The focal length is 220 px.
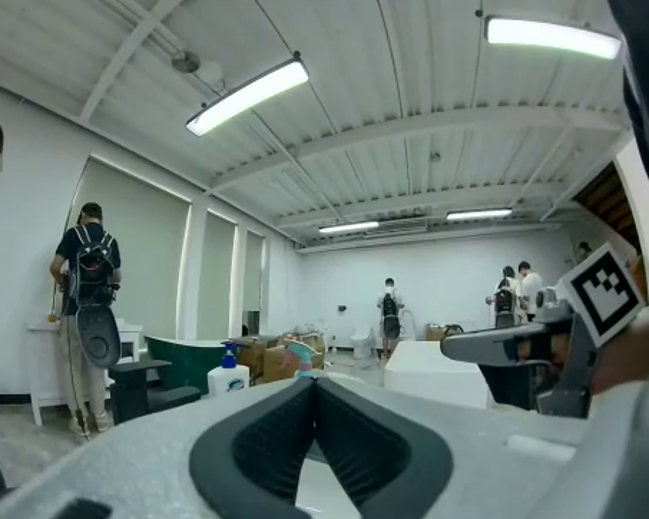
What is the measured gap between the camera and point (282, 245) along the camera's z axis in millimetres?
4978

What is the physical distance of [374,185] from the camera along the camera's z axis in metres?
3.340

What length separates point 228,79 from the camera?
151.2cm

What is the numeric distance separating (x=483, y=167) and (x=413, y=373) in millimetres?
2968

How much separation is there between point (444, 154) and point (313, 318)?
4.212 m

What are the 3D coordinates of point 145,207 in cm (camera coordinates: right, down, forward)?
(-228.7, -71.1, 225.3)

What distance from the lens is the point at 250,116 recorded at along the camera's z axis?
1995 millimetres

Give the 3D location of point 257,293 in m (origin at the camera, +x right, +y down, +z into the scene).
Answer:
(-1.379, 0.686, 4.254)

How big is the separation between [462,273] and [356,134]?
11.232ft

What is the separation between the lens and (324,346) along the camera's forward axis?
322.5cm

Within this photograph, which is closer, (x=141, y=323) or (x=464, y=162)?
(x=141, y=323)

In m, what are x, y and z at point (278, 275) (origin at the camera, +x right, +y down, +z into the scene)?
(-1.015, 0.362, 4.696)

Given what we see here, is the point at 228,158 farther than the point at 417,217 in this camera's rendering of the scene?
No

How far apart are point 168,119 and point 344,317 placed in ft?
15.237

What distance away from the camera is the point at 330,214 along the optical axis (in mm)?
4037

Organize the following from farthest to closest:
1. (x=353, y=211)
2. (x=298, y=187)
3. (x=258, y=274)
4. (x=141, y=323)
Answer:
(x=258, y=274), (x=353, y=211), (x=298, y=187), (x=141, y=323)

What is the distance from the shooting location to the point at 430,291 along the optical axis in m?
4.158

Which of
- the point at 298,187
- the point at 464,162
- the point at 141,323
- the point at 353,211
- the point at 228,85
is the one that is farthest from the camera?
the point at 353,211

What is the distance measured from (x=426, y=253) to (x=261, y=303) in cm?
360.3

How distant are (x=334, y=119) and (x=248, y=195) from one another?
6.827 feet

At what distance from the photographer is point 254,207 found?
3.837 metres

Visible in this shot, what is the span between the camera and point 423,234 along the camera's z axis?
13.966 ft

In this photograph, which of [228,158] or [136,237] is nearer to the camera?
[136,237]
